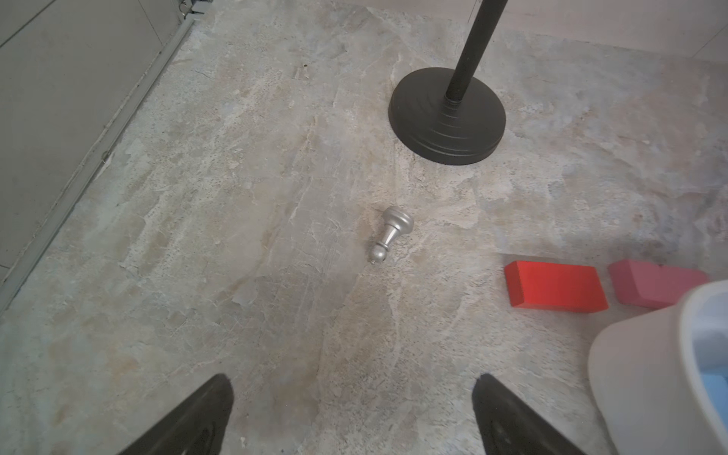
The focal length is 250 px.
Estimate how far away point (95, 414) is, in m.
0.139
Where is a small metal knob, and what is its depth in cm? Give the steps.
Pixel: (398, 222)
Endpoints: (385, 258), (401, 210)
Span in pixels = sqrt((401 - 385)^2 + (258 - 210)^2) = 51 px
Real span ≈ 3.4 cm
Depth = focal length * real span / span in pixels = 250 * 3.4 / 51 = 16.7 cm
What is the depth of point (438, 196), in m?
0.214
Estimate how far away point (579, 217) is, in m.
0.215
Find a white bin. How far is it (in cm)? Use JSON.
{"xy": [650, 354], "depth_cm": 13.2}
